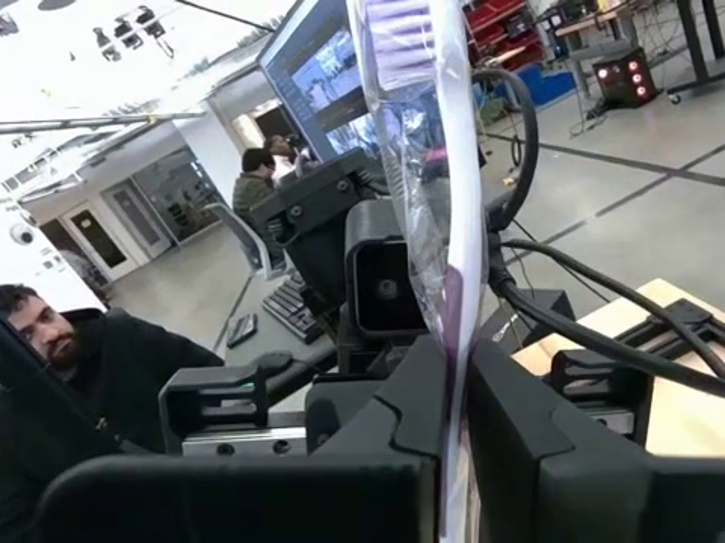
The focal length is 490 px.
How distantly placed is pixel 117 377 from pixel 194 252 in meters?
4.088

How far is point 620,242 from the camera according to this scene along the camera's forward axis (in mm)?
2548

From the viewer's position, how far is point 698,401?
0.536 meters

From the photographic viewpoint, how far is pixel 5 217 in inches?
146.32

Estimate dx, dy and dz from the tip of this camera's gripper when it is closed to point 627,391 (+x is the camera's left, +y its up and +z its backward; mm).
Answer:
(-85, -29, -79)

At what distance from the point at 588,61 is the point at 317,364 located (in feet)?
15.941

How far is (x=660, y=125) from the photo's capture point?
11.875 ft

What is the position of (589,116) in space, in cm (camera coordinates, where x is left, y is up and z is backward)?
(-223.2, 152.1, -462.9)

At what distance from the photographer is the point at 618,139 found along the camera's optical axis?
3.806 m

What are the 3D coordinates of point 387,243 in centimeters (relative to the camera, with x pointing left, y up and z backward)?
(-1.0, 1.1, -19.0)

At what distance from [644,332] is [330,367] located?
1.984 feet

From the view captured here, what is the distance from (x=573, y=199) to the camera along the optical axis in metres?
3.296

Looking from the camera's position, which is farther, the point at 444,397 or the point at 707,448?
the point at 707,448

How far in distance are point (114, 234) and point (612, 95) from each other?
16.034 ft

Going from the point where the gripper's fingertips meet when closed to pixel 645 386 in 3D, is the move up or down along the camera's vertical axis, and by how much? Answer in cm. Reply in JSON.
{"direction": "down", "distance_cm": 2.7}

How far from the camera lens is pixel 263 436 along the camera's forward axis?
0.184 m

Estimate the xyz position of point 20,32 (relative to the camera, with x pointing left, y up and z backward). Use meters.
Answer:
(2.375, 1.672, -3.651)

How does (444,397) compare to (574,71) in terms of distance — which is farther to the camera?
(574,71)

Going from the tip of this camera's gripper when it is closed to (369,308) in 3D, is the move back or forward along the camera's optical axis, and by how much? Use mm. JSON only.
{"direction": "forward", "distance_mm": 97}

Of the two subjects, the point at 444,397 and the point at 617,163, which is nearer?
the point at 444,397

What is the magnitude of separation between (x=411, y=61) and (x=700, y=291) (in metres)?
2.309

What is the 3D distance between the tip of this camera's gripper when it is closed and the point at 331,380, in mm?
79

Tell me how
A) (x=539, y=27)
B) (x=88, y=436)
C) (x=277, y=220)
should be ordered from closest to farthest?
(x=277, y=220), (x=88, y=436), (x=539, y=27)

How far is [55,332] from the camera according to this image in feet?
4.203

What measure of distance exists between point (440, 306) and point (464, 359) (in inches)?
0.52

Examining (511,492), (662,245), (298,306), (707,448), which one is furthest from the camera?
(662,245)

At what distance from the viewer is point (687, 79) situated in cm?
394.5
